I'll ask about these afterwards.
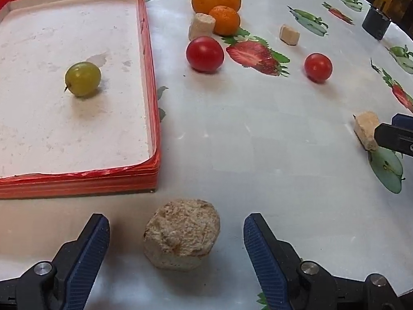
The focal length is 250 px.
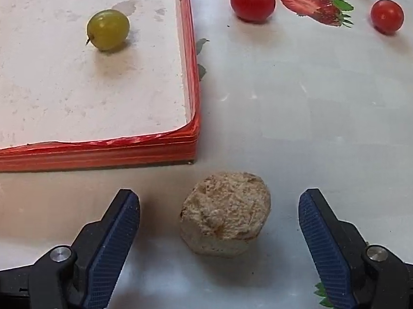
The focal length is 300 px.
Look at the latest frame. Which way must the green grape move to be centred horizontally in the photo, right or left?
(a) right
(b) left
(a)
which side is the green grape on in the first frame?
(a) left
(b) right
(a)
